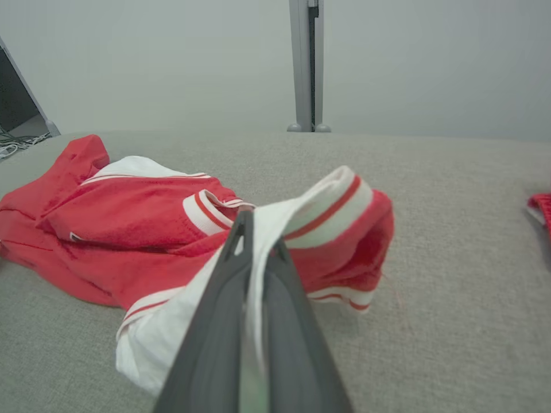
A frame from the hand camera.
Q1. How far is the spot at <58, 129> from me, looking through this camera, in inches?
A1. 39.7

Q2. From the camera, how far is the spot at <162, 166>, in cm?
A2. 32.4

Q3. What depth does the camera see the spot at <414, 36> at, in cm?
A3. 52.0

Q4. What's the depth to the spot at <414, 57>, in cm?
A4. 54.2

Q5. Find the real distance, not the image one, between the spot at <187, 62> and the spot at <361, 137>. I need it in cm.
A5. 53.1

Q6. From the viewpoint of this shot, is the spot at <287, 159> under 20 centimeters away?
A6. no

